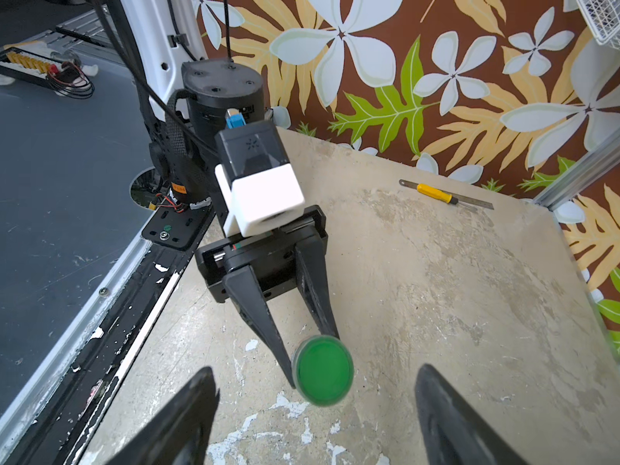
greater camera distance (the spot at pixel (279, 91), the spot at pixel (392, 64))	the spot at pixel (279, 91)
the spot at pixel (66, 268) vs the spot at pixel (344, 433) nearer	the spot at pixel (344, 433)
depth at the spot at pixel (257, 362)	33.8 centimeters
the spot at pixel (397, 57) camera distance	50.2 centimeters
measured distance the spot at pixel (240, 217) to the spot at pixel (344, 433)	30.3 centimeters
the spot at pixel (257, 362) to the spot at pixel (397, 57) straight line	55.4 centimeters
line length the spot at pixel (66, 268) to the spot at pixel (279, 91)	49.9 centimeters
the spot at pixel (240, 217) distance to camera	12.8 centimeters
